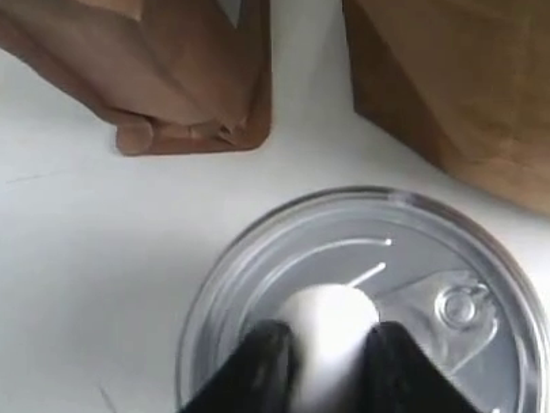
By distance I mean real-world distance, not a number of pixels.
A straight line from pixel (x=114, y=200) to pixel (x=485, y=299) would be 18 centimetres long.
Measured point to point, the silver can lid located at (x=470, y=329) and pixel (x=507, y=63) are 6 centimetres apart.
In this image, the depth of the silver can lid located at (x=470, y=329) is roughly 14 centimetres.
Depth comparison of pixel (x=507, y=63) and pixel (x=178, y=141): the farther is pixel (x=178, y=141).
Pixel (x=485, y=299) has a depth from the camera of 14 centimetres.
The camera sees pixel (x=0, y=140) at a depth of 30 centimetres.
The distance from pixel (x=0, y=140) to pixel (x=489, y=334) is 24 centimetres.
